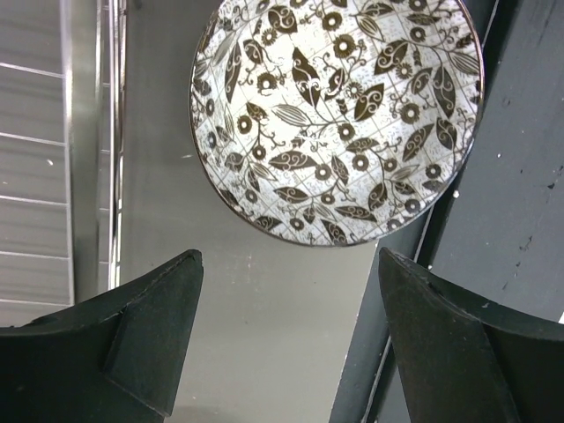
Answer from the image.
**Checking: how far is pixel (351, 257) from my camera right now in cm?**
Around 22.5 centimetres.

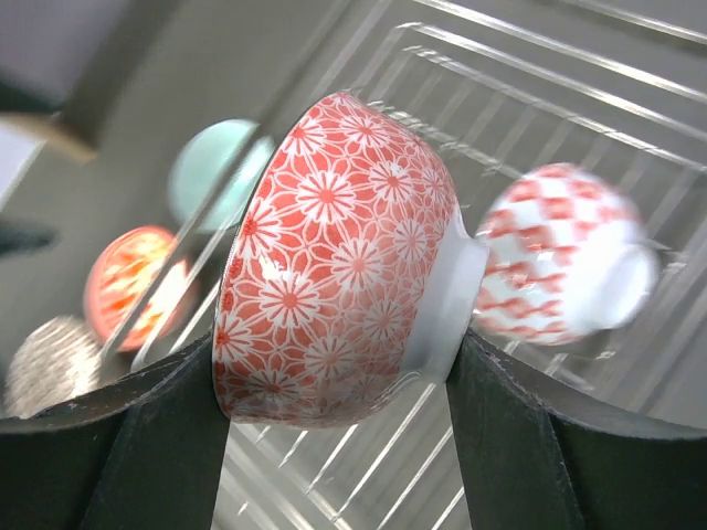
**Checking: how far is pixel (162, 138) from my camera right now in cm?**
Around 51.7 centimetres.

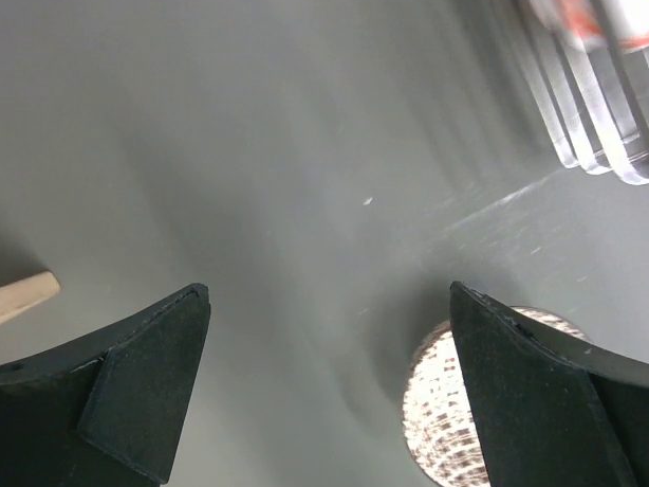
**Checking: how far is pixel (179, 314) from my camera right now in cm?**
Around 12.1 centimetres.

